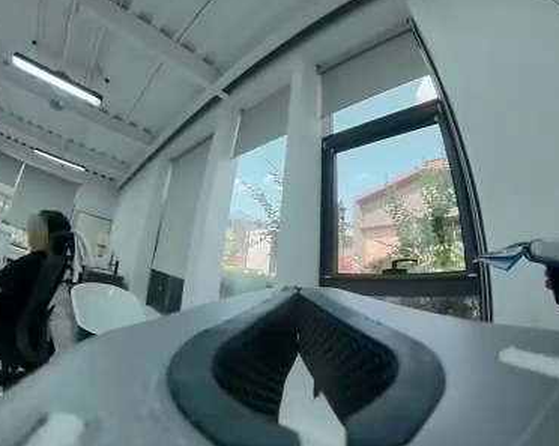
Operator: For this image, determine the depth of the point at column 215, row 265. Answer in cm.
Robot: ~170.5 centimetres.
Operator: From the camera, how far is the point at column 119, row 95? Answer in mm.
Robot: ~2264 millimetres.
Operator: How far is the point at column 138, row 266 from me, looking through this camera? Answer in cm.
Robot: ~281.2 centimetres.
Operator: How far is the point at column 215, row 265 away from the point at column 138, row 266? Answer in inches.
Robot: ~70.3 inches.
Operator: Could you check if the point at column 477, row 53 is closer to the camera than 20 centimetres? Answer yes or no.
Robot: No.
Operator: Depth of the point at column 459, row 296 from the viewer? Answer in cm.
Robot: ~74.6 centimetres.
